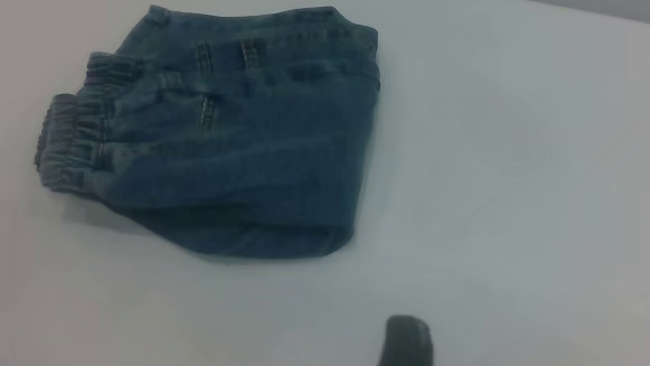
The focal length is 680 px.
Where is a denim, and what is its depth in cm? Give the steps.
Pixel: (219, 133)
Endpoints: (42, 131), (369, 133)
Apparent size = sqrt((369 - 42)^2 + (133 - 131)^2) = 327 px
Real size: about 26.6 cm
Distance from the camera = focal length * real size / apparent size = 680 * 26.6 / 327 = 55.3 cm
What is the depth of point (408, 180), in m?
0.582
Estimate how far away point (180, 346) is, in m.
0.482
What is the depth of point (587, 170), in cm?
58.7
